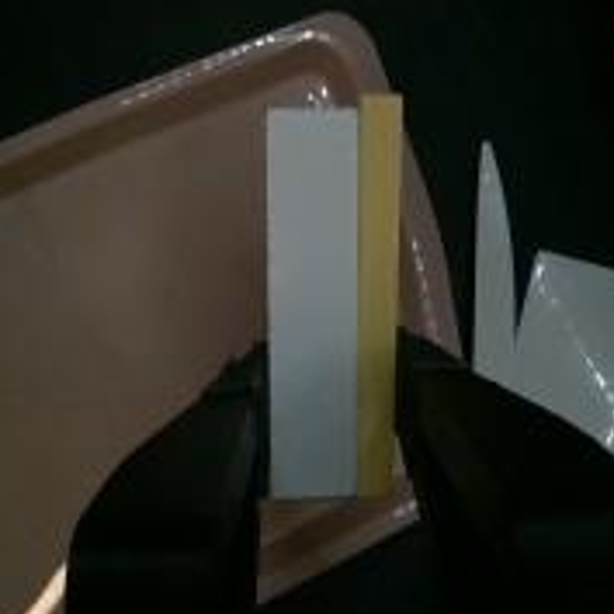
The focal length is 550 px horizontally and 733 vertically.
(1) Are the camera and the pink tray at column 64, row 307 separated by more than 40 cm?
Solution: nope
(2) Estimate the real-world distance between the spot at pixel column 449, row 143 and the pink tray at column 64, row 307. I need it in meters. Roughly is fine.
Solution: 0.15 m
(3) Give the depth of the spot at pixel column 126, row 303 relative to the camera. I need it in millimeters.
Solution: 196 mm
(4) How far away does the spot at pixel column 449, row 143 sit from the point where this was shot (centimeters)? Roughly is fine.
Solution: 21 cm
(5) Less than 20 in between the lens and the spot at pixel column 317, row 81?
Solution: yep
